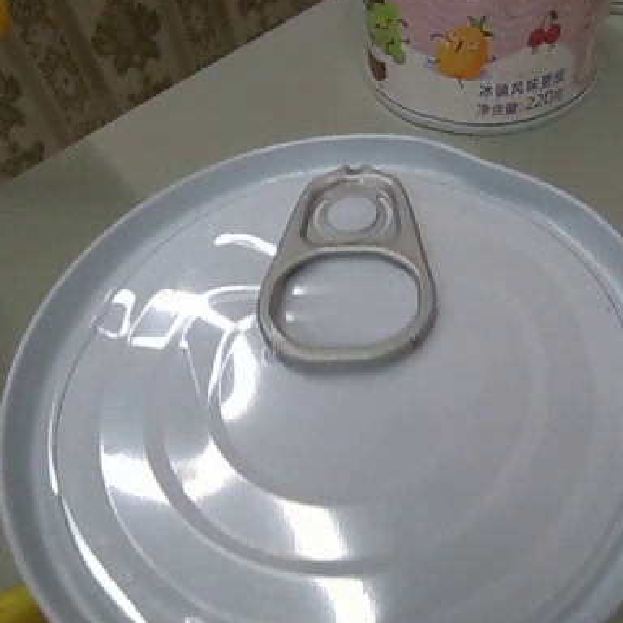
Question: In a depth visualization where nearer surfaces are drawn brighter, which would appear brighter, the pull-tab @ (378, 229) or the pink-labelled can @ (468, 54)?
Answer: the pull-tab

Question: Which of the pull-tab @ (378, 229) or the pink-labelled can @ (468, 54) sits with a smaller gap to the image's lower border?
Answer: the pull-tab

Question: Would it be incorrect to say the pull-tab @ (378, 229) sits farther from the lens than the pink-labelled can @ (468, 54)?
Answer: yes

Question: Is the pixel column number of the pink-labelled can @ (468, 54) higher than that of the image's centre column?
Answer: yes

